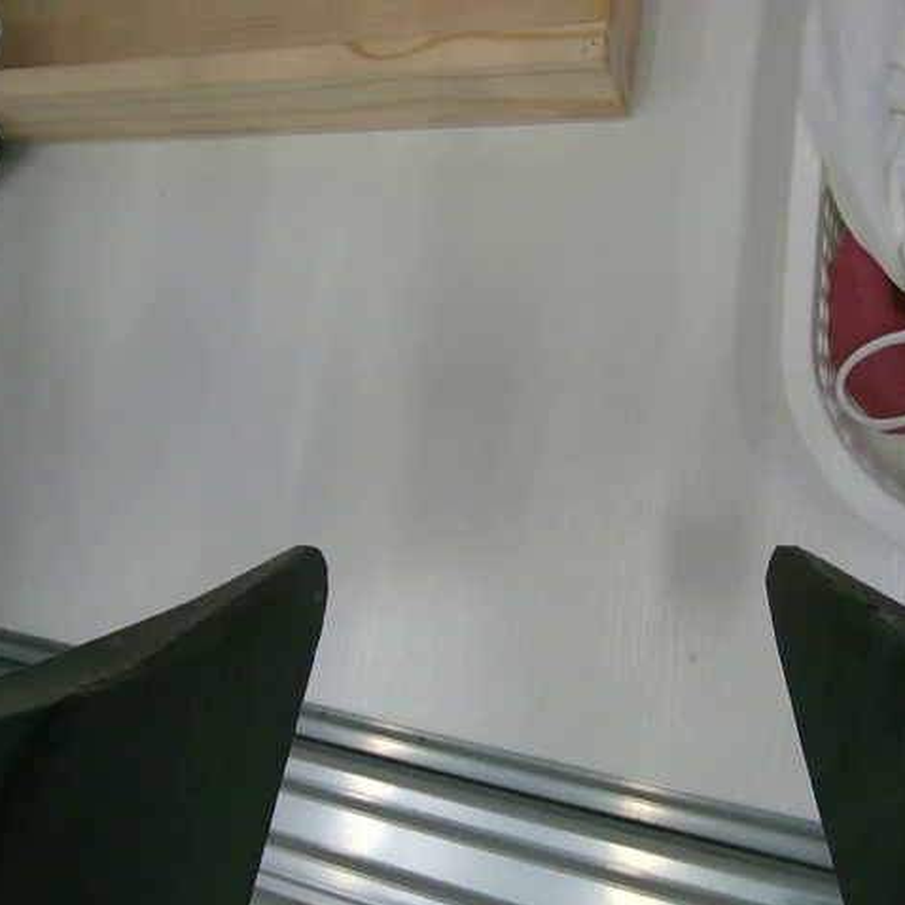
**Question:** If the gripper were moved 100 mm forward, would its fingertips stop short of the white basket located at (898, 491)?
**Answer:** no

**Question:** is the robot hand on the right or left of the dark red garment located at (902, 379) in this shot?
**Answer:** left

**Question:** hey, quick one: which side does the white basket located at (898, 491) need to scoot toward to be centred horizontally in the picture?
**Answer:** left

